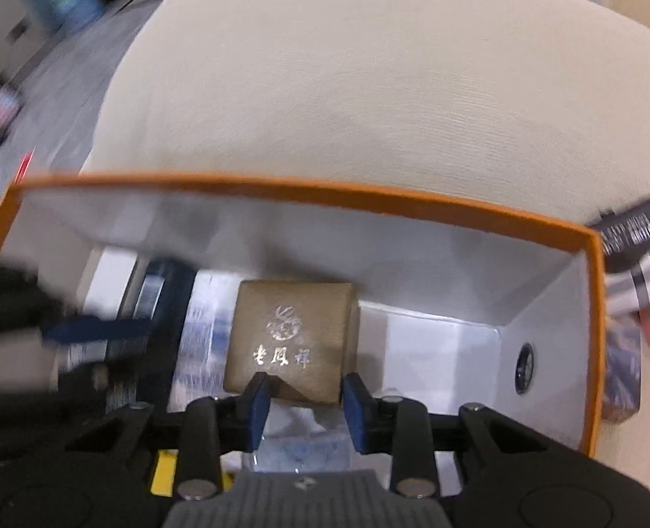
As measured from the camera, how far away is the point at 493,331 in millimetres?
200

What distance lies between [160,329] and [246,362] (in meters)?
0.072

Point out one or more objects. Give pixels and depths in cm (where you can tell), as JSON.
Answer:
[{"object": "brown square case", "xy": [291, 340], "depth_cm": 16.8}, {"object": "checked band", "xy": [648, 255]}]

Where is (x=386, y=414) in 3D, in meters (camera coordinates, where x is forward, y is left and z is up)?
(0.093, -0.017, -0.040)

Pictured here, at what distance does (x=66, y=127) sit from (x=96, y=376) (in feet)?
5.519

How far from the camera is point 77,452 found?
0.184ft

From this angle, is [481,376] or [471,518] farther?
[481,376]

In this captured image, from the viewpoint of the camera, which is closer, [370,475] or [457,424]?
[370,475]

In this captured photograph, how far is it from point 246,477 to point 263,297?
127mm

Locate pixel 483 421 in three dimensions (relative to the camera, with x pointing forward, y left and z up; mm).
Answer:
(78, -38, -37)

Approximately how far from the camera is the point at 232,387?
0.547ft

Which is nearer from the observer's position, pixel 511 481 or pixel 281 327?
pixel 511 481

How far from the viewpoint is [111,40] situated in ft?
5.430

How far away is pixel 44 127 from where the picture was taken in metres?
1.357

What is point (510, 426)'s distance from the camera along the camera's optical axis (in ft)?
0.243

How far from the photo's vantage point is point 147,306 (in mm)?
211

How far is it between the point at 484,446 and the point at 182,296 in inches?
7.97

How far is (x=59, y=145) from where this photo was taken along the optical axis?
1218 millimetres
